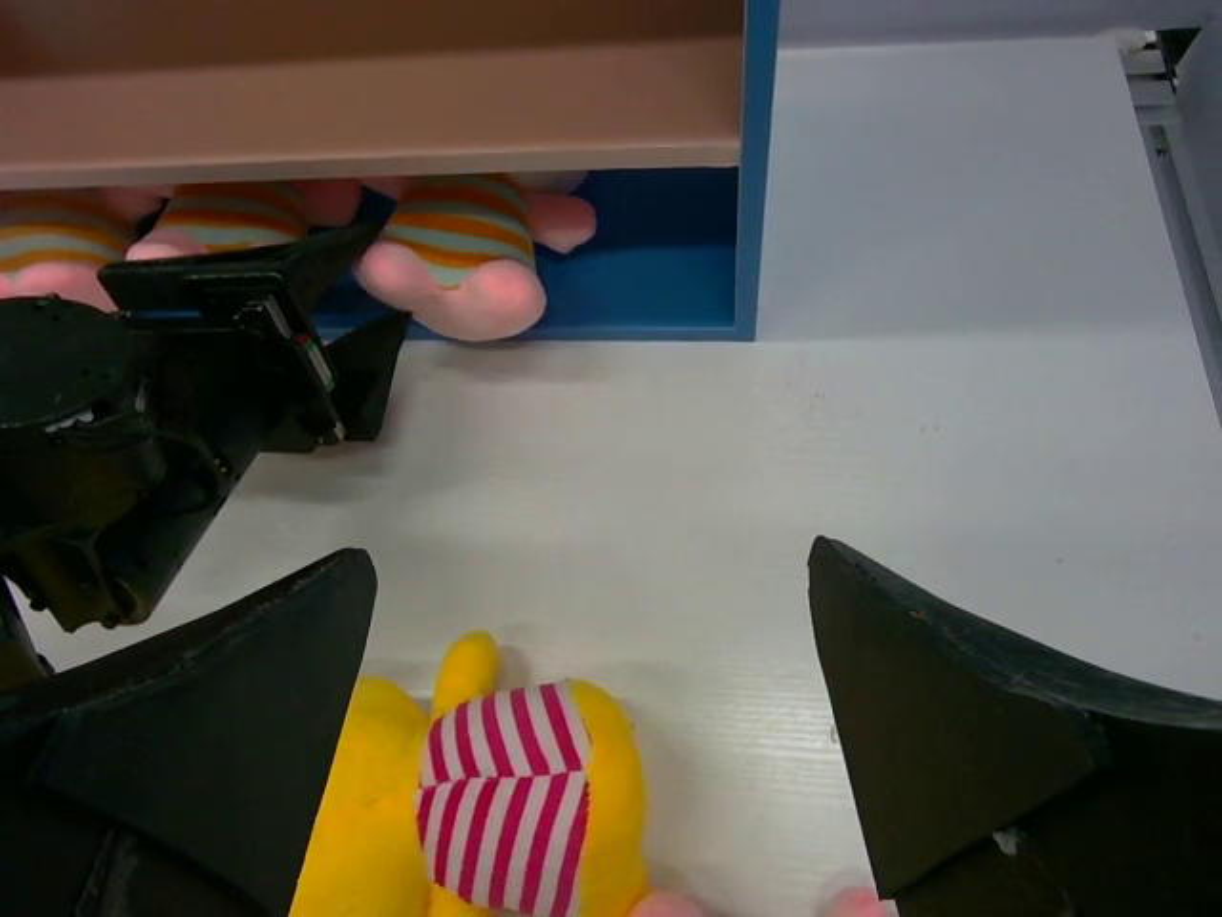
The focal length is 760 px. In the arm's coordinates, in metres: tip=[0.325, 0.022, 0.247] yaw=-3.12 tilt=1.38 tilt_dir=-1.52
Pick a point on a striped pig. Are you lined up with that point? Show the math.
Striped pig: pixel (482, 807)
Where the gripper would land if lowered straight down: (667, 741)
Gap right in the picture: about -0.063 m
Gap up in the picture: about -0.033 m
Picture right, in the arm's axes = (cos(yaw), sin(yaw)) = (cos(-3.12), sin(-3.12)) = (-1.000, -0.022)
Picture up, in the arm's axes = (-sin(yaw), cos(yaw)) = (0.022, -1.000)
Move = gap right * picture right + gap up * picture up = -0.063 * (-1.000, -0.022) + (-0.033) * (0.022, -1.000) = (0.062, 0.034) m
Goal = tip + move = (0.325, 0.022) + (0.062, 0.034) = (0.387, 0.056) m
Length of the move = sqrt(0.062^2 + 0.034^2) = 0.071 m
Lined up (within 0.02 m)? 0.071 >= 0.02, so no
